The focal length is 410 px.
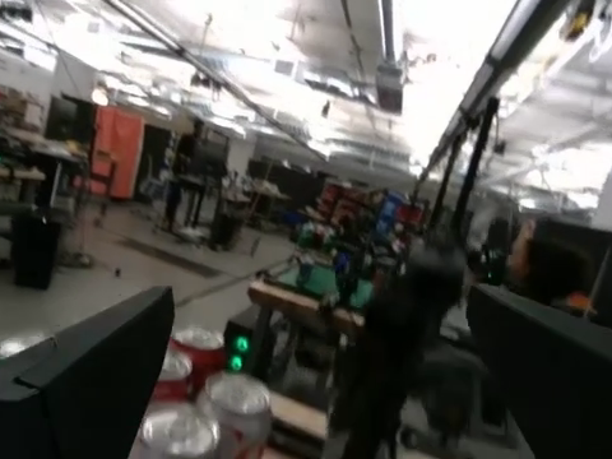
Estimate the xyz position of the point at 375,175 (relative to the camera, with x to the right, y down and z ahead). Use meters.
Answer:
(0.924, -0.726, 5.603)

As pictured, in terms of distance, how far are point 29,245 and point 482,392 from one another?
318.0 centimetres

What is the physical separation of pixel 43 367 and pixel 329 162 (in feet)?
18.520

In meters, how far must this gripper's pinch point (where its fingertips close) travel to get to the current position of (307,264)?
1.989

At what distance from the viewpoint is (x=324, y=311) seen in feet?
5.644

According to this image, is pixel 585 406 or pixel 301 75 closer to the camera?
pixel 585 406

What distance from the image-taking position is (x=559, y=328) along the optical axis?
8.0 cm

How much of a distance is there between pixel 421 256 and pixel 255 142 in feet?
17.715

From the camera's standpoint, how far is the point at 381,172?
18.303ft

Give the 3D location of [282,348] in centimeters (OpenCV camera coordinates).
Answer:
(-15.9, 78.9, 272.0)

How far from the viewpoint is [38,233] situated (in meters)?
3.039

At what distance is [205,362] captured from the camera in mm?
375

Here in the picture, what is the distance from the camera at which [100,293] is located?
10.795 ft

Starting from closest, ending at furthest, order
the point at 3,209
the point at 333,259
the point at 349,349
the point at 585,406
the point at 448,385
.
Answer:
the point at 585,406 < the point at 349,349 < the point at 448,385 < the point at 333,259 < the point at 3,209

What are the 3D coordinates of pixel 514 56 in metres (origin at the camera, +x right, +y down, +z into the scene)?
(1.149, -0.955, 2.327)

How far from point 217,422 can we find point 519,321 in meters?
0.248

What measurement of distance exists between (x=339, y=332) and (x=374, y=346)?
1319 mm

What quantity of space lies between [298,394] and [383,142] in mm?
3858

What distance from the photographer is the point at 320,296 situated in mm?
1868

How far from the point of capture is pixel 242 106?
216.78 inches

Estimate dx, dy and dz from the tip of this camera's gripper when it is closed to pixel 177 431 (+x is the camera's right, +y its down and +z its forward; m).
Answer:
(-0.087, 0.109, 0.147)

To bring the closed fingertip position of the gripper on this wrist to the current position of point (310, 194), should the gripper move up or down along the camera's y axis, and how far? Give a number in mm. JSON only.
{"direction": "up", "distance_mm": 501}

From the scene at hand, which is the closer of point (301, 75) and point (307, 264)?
point (307, 264)

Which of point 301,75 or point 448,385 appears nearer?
point 448,385

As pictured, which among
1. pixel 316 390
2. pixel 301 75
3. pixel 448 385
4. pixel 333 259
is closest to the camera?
pixel 448 385

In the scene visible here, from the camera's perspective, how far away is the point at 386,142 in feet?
17.881

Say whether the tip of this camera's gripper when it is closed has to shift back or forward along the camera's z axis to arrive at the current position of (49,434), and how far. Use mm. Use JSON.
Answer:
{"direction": "back", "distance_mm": 52}
